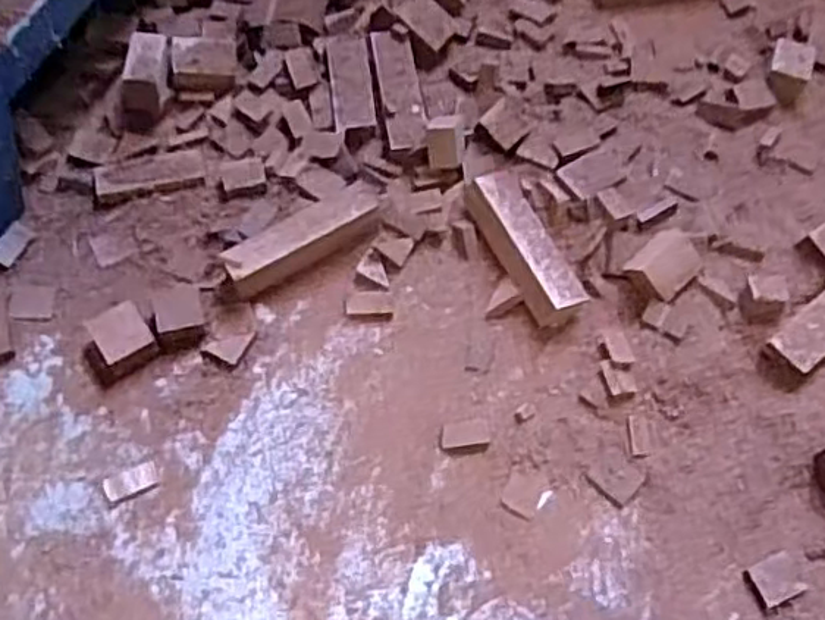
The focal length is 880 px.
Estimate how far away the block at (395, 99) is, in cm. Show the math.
Edge pixels: (388, 32), (408, 151)
Real size ~ 10.8 cm
Size in pixels = sqrt((408 - 388)**2 + (151 - 32)**2) = 121 px
Depth = focal length * real size / size in pixels = 880 * 10.8 / 121 = 78.5 cm
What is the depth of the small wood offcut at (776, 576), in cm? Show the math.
Edge pixels: (755, 590), (800, 566)
Real size ~ 3.7 cm
Size in pixels = sqrt((800 - 755)**2 + (590 - 566)**2) = 51 px
Depth = focal length * real size / size in pixels = 880 * 3.7 / 51 = 63.8 cm
